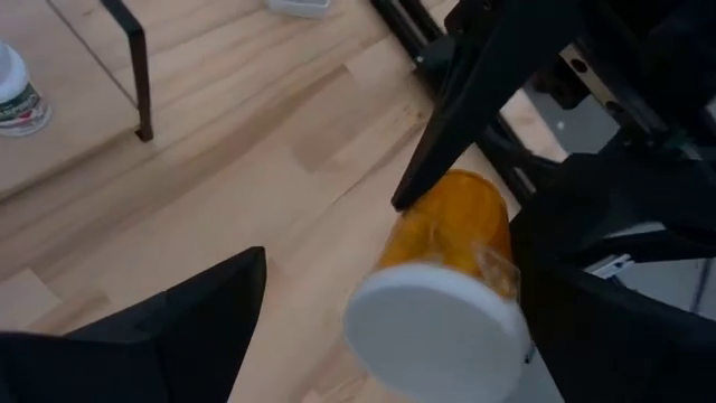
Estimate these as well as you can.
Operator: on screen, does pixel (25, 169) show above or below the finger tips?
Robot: above
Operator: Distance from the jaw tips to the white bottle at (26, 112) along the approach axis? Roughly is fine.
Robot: 0.18 meters
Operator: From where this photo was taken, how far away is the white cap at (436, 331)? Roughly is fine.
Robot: 0.09 meters
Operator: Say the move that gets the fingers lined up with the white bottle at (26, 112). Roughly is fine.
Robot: 0.27 meters to the left; 0.03 meters up
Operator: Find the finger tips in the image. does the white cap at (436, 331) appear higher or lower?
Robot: lower
